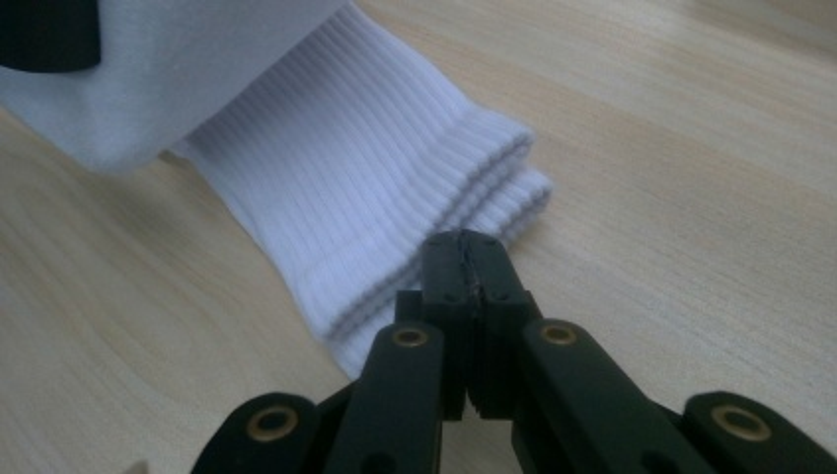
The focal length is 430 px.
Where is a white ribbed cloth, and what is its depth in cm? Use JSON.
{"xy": [352, 158], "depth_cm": 12.1}
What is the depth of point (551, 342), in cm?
6.4
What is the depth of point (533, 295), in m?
0.112
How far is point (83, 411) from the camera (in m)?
0.124
